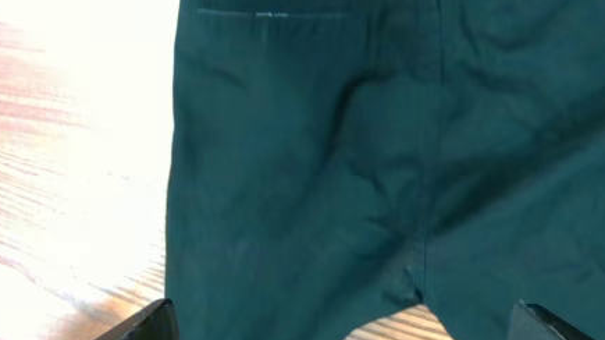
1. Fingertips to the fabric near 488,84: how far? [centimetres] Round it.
25
